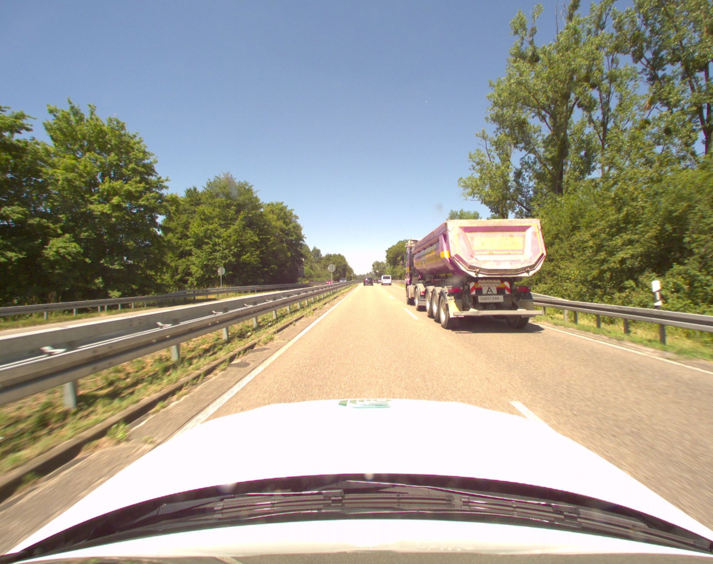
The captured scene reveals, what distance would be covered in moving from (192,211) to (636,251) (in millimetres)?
39286

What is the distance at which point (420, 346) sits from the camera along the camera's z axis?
23.7ft

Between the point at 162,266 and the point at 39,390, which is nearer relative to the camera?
the point at 39,390

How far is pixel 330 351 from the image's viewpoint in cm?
676

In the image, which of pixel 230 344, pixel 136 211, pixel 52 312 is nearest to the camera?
pixel 230 344

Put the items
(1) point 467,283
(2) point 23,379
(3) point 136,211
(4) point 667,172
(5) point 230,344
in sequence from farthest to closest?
(3) point 136,211 > (4) point 667,172 > (1) point 467,283 > (5) point 230,344 > (2) point 23,379

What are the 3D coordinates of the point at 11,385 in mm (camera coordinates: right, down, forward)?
(-3023, 896, 2896)

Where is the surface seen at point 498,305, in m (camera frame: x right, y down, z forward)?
(4.40, 0.72, 10.04)

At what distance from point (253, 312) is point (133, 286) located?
1564 centimetres

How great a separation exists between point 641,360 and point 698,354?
3.88 feet

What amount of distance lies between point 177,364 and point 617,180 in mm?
15742

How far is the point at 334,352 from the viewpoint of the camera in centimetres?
665

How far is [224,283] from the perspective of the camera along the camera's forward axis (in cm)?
3794

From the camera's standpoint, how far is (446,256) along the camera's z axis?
369 inches

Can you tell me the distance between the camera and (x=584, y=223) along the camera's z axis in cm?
1672

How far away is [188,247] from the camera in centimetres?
4058

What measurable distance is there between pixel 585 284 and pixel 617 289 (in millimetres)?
3015

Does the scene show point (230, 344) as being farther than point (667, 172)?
No

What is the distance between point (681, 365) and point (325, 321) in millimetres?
8993

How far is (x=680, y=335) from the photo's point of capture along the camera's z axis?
836cm

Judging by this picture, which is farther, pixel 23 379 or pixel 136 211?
pixel 136 211

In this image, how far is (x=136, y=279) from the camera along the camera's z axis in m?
20.5

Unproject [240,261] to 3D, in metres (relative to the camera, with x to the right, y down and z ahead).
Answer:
(-14.02, -2.38, 39.14)
